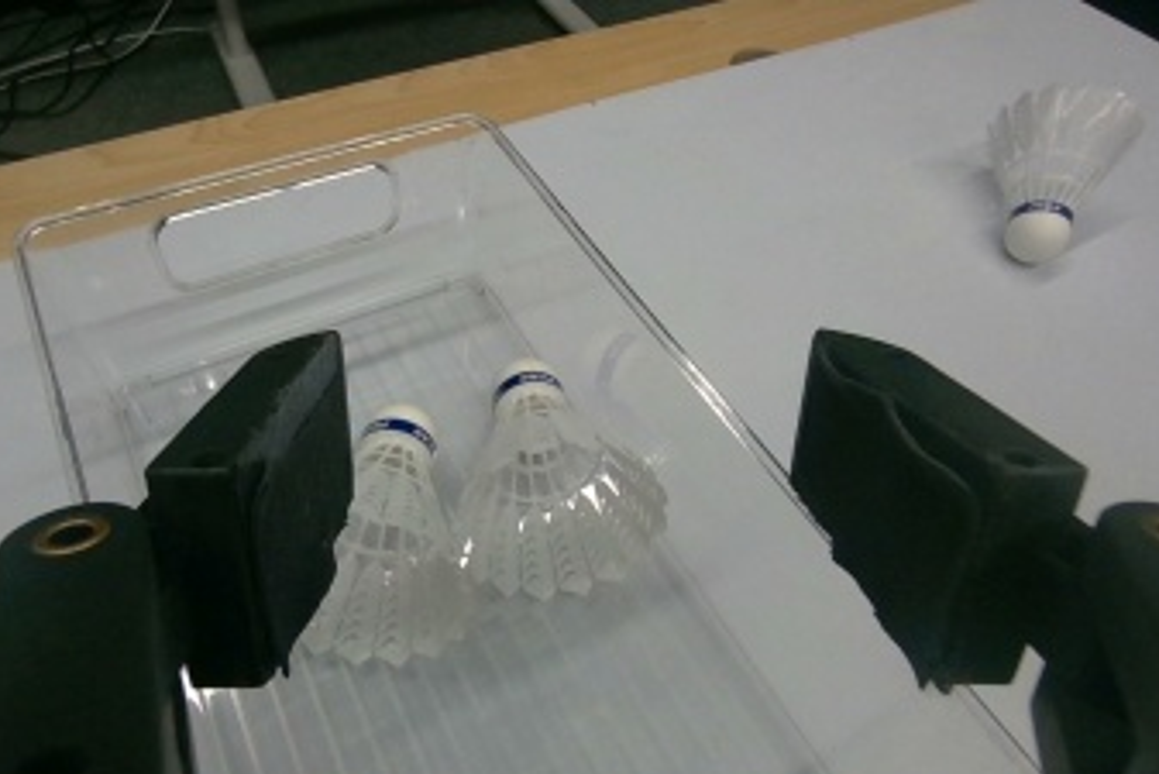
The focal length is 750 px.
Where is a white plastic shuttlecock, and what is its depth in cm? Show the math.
Location: (1060, 132)
Endpoints: (1007, 219), (1093, 87)
Apparent size = √((1093 − 1007)² + (219 − 87)²) = 158 px
Actual size ≈ 7.1 cm
Depth = focal length × actual size ÷ apparent size = 750 × 7.1 ÷ 158 = 33.7 cm
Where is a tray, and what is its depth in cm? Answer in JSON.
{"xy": [596, 713], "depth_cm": 22.2}
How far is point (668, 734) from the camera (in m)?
0.220
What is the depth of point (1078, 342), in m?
0.333
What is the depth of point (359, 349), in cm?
29.8
